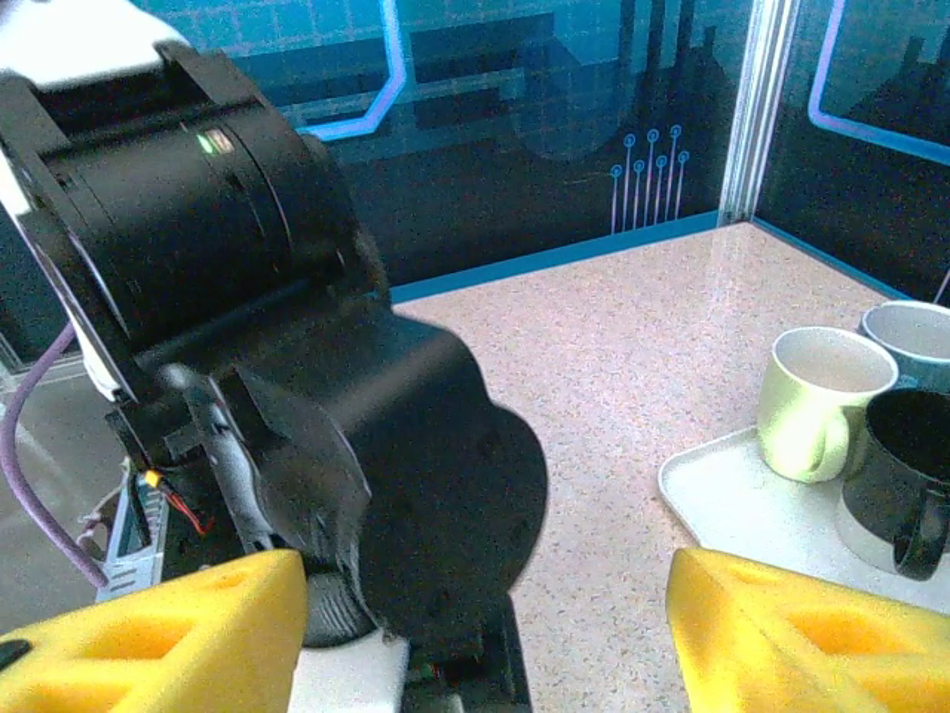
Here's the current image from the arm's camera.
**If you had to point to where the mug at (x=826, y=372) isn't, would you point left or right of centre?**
left

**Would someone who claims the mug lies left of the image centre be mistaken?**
yes

